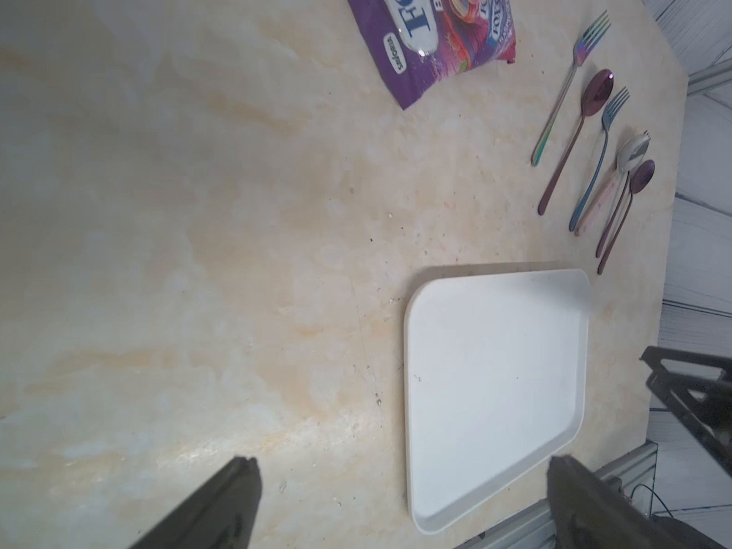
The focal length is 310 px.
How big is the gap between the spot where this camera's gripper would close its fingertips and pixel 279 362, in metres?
0.132

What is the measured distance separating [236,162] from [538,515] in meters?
0.509

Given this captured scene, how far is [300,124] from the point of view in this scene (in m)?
0.209

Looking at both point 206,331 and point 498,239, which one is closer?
point 206,331

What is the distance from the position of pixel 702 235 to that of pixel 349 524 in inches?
35.02

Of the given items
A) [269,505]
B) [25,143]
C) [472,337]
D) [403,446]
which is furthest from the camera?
[472,337]

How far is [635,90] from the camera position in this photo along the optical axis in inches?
18.26

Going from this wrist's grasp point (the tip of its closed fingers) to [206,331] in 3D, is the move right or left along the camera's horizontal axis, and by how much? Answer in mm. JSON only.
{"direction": "left", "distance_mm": 100}

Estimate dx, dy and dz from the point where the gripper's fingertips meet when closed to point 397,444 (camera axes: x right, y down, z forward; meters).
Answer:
(0.020, 0.083, 0.165)

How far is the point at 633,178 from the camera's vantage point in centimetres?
46.7

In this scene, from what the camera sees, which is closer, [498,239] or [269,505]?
[269,505]

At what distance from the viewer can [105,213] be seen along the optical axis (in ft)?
0.539

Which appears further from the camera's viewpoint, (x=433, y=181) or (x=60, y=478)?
(x=433, y=181)

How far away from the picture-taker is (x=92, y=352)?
0.164m

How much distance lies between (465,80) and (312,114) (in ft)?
0.518

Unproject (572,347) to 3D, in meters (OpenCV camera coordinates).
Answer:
(0.288, 0.096, 0.404)

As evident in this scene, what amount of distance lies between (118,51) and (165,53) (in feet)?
0.065

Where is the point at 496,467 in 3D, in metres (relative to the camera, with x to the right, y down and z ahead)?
(0.147, 0.204, 0.329)

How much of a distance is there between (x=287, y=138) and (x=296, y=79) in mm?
37

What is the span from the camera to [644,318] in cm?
53.5

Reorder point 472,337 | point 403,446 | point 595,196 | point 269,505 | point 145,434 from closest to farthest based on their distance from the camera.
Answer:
point 145,434, point 269,505, point 403,446, point 472,337, point 595,196

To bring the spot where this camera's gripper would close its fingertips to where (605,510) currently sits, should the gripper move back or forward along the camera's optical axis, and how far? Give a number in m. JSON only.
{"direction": "back", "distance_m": 0.032}

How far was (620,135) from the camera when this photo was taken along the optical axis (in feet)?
1.453

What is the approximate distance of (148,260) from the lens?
0.173m

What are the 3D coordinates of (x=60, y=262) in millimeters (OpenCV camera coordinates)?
(-144, -5, 157)

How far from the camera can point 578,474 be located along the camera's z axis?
73mm

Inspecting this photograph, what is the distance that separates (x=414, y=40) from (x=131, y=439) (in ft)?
0.941
